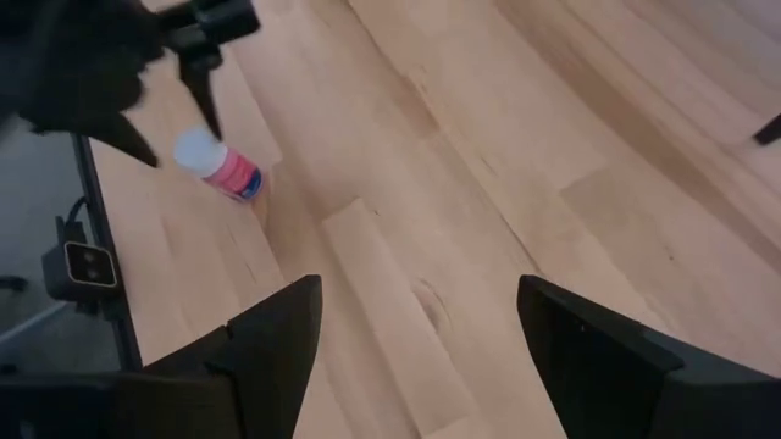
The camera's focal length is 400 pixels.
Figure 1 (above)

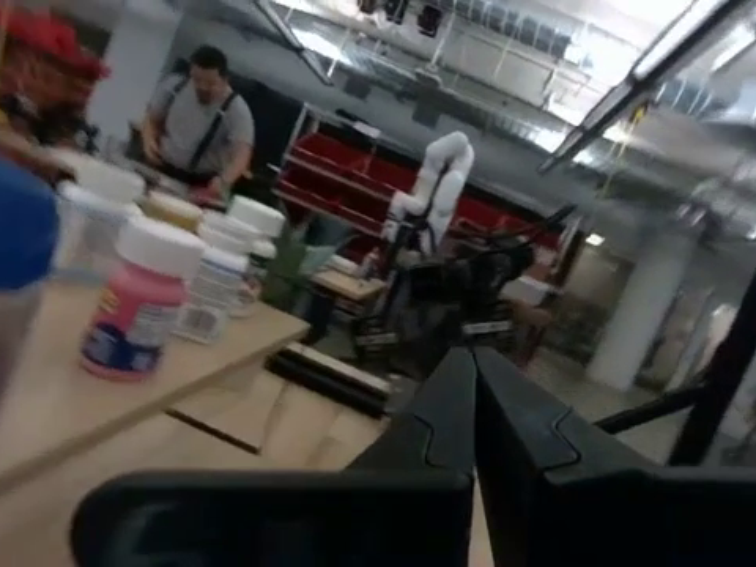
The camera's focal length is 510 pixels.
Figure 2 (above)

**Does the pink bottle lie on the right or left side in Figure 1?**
left

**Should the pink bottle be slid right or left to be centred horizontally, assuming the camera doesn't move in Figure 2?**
right

